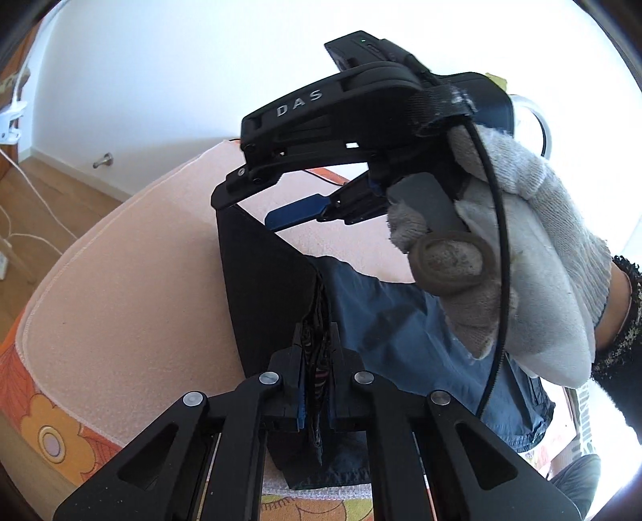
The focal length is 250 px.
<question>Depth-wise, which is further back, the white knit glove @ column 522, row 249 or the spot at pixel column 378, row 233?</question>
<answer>The spot at pixel column 378, row 233</answer>
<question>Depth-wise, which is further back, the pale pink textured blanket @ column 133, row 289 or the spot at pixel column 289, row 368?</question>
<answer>The pale pink textured blanket @ column 133, row 289</answer>
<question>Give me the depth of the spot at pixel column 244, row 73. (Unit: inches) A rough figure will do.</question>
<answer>Approx. 17 in</answer>
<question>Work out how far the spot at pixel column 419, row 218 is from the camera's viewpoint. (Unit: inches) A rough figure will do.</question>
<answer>Approx. 5 in</answer>
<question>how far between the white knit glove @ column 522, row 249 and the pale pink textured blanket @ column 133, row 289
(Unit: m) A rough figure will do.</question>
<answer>Approx. 0.27 m</answer>
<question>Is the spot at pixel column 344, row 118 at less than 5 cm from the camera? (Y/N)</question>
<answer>N</answer>
